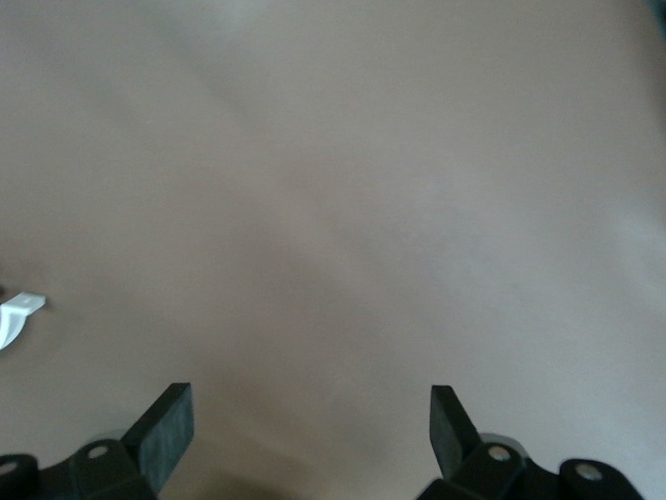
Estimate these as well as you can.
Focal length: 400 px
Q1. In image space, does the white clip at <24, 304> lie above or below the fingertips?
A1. Above

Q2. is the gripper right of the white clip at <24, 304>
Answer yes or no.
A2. Yes

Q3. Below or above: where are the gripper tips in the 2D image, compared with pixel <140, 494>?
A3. Above

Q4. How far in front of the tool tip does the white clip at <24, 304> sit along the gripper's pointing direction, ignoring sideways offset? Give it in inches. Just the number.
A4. 8.4

